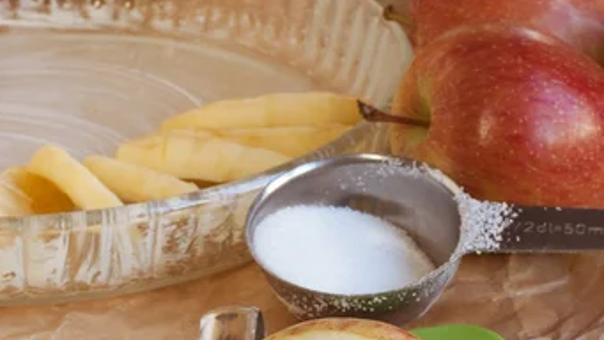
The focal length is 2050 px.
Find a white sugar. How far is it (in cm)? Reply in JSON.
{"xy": [339, 250], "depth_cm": 58.9}
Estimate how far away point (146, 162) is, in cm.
63.5
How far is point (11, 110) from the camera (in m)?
0.71
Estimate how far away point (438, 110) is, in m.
0.61
